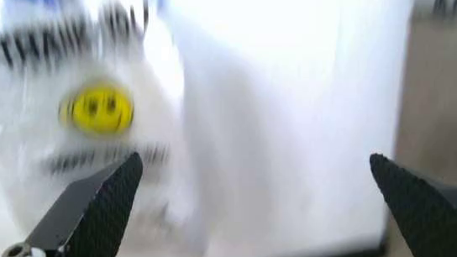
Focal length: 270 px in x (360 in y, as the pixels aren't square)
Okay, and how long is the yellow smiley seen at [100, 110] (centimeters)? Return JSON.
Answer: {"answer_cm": 11.5}
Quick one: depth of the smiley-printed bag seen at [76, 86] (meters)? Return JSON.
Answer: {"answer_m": 0.407}
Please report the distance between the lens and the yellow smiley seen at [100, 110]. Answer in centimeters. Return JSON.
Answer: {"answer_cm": 41.7}
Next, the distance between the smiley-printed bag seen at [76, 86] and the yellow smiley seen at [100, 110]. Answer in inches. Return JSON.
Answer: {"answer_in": 1.7}
